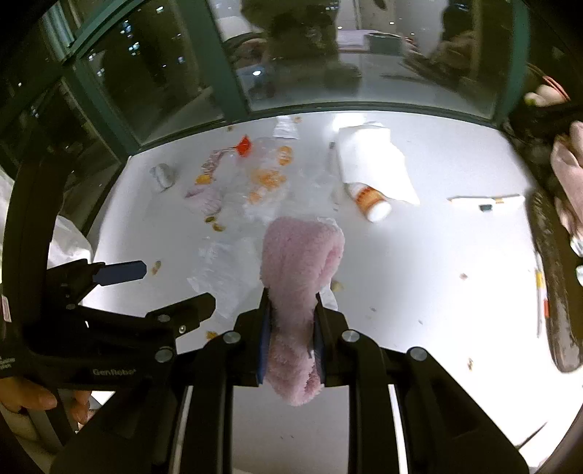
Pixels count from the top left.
1. Can you see the counter? Reply YES or NO.
YES.
2. Does the photo show a pink fuzzy sock? Reply YES or NO.
YES.
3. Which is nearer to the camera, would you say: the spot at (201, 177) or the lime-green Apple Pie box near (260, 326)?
Can't see any lime-green Apple Pie box.
